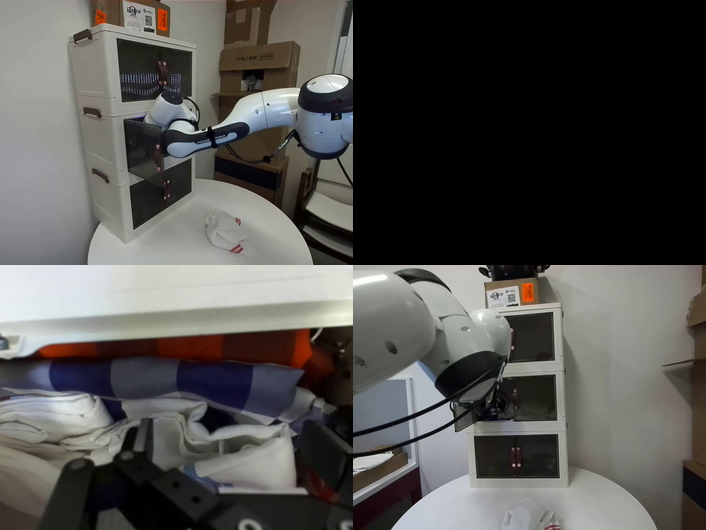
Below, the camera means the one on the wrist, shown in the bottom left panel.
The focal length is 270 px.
Question: What's the 3D distance the raised folds at (256, 431) to the orange-and-brown cloth at (189, 348)? (in millimetres) Roughly is fine. Tell me briefly.
Answer: About 72 millimeters, straight-line.

Question: If you measured straight from the spot at (70, 294) to the blue-and-grey checked cloth at (146, 379) with a ruler, what would you get? (in millimetres) Roughly is fine. Answer in a sentence.
Answer: It comes to 61 millimeters.

Question: Depth of the loosely folded white cloth at (259, 464) from the viewer? (in millimetres) Roughly is fine. Tell me briefly.
Answer: Looks like 183 millimeters.

